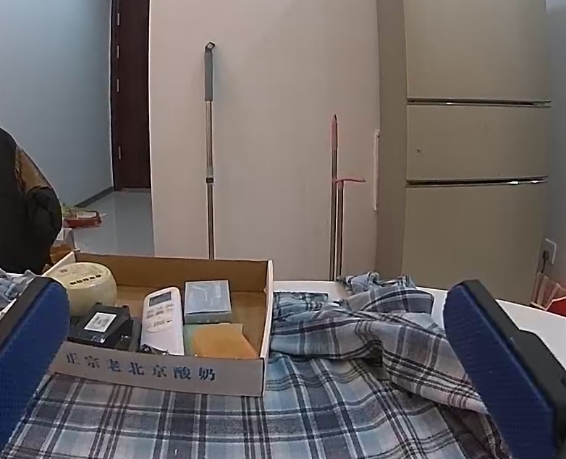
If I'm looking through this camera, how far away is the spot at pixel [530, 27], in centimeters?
Around 116.5 cm.
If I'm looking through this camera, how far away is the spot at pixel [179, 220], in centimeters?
Around 185.8 cm.
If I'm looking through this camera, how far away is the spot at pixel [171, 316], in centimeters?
Around 40.6 cm.
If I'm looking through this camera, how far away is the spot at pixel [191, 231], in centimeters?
Around 186.9 cm.
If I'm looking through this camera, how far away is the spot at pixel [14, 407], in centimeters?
Around 7.8 cm.
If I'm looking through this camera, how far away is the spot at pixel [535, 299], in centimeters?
Around 148.1 cm.
